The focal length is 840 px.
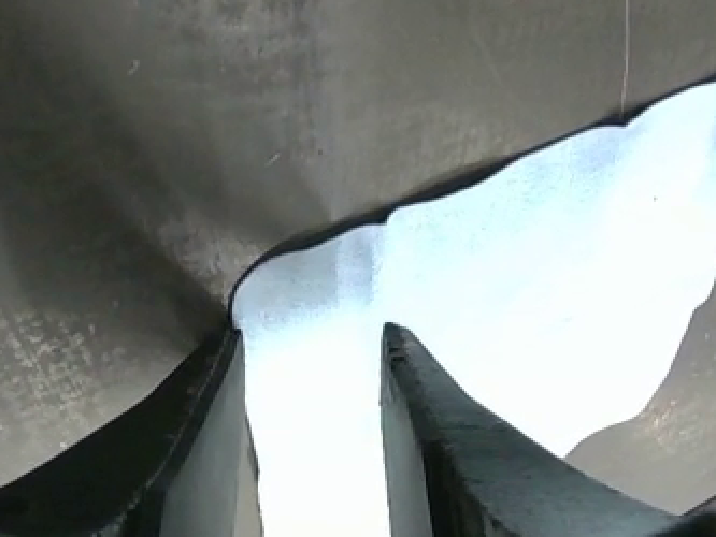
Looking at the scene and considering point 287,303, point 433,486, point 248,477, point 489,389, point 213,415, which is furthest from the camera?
point 489,389

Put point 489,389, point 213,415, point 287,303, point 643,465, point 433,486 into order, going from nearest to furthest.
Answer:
point 433,486, point 213,415, point 287,303, point 489,389, point 643,465

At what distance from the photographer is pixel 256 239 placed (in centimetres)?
13.6

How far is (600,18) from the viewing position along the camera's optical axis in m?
0.144

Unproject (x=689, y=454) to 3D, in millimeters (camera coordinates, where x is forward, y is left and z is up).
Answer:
(349, -133, -75)

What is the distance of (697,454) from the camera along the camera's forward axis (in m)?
0.356

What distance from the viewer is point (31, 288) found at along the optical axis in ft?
0.387

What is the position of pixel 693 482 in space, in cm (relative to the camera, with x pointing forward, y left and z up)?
(38.5, -14.8, -9.5)

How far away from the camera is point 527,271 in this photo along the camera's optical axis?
18.6 cm

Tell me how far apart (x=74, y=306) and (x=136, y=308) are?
0.010 meters

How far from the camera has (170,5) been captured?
10.1 cm

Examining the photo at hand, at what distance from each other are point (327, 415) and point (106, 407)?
55 mm

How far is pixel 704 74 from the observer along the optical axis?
17.1cm

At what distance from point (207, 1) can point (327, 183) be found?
1.60 inches

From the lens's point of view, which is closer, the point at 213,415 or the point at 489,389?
the point at 213,415

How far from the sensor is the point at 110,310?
129 mm

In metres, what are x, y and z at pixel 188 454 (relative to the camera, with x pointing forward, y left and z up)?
(0.090, 0.018, -0.020)

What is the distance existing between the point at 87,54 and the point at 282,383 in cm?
8.5

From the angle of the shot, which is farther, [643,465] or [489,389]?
[643,465]

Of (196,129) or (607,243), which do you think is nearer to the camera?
(196,129)

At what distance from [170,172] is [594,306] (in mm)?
131

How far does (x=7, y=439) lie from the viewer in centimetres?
13.6

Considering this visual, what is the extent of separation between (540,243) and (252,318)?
0.223 ft
